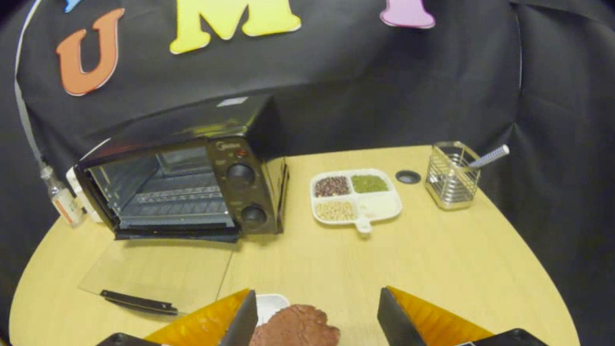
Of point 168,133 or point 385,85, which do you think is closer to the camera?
point 168,133

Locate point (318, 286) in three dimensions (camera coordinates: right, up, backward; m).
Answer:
(0.014, -0.170, -0.301)

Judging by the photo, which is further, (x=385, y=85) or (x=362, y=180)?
(x=385, y=85)

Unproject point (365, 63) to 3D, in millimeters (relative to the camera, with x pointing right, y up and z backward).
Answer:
(151, 343, -614)

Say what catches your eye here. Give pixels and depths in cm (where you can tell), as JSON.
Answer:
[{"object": "wire utensil holder", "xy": [451, 176]}, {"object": "small bottle", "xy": [62, 202]}, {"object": "white divided dish", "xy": [386, 205], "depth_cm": 42.0}, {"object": "small dark disc", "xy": [408, 176], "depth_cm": 50.1}, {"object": "black toaster oven", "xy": [186, 179], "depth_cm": 51.0}, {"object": "round wooden table", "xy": [453, 261], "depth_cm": 30.0}]

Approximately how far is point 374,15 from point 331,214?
60.3 cm

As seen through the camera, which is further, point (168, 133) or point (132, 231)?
point (132, 231)

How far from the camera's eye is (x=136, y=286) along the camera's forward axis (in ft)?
0.998

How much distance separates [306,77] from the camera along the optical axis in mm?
630

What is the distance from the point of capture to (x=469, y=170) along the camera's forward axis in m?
0.351

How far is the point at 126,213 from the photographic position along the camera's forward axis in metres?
0.398

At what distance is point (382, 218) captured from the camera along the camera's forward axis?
1.292 feet

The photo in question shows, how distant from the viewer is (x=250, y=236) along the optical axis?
39.9 centimetres

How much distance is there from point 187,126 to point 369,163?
1.295 feet

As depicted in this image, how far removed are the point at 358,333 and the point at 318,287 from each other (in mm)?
93

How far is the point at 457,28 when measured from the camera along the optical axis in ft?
1.756

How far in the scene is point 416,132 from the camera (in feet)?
2.382

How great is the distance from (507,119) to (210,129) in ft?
3.130
